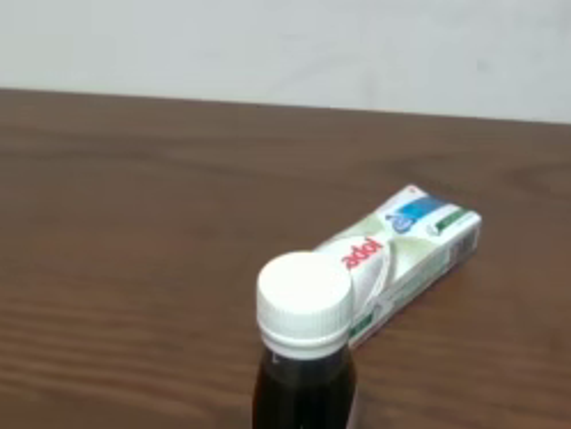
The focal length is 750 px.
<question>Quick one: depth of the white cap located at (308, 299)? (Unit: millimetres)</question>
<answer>About 227 mm.</answer>
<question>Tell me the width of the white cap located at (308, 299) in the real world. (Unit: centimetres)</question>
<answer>Looks like 2.9 cm.</answer>
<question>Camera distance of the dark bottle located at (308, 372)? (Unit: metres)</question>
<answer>Roughly 0.233 m from the viewpoint.</answer>
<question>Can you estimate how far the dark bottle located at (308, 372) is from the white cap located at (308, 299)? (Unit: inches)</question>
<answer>It's about 1.0 in.</answer>
